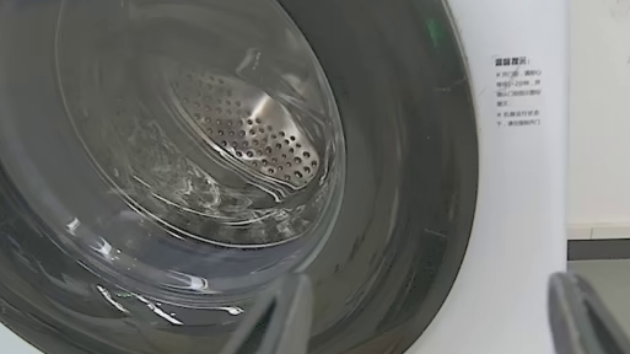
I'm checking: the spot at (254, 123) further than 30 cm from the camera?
yes
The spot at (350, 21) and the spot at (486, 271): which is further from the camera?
the spot at (486, 271)
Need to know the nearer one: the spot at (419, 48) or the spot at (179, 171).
the spot at (419, 48)
